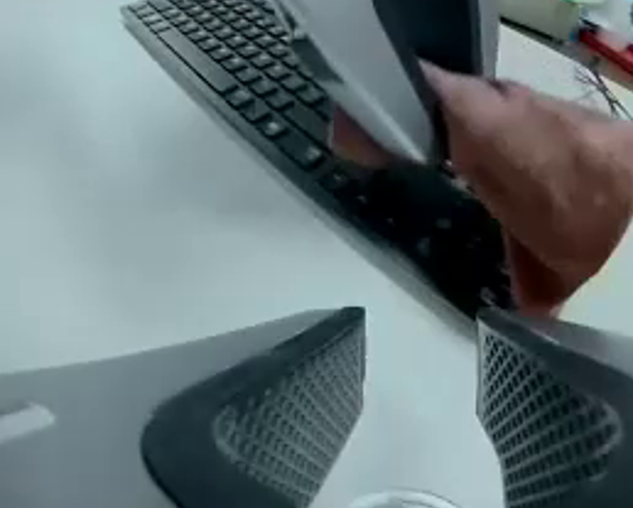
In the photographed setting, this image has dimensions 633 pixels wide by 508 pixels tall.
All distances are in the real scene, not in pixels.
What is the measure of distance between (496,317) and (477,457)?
0.075 m

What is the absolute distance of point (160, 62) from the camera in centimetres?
27.6

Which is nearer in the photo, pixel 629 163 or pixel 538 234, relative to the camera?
pixel 629 163

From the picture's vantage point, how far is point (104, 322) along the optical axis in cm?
16.9

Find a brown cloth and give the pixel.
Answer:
(572, 163)

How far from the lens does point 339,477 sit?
141 mm

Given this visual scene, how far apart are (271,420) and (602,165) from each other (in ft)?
0.377

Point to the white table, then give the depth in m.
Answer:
(96, 227), 0.194 m

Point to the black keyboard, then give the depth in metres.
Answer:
(244, 79), 0.241 metres

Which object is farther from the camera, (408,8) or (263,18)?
(263,18)

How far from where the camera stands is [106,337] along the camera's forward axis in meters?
0.166

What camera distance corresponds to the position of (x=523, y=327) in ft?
0.312

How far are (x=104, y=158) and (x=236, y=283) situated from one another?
0.121 meters

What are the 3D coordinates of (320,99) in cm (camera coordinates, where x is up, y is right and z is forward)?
(10.0, -0.1, 23.1)

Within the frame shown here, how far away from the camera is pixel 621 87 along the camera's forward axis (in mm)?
323

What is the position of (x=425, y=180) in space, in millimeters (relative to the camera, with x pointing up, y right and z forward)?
(39, 60, 199)

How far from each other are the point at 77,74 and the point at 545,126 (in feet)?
1.083

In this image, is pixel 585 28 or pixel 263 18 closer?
pixel 263 18

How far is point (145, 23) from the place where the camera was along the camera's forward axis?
0.283 metres

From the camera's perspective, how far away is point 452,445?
145mm
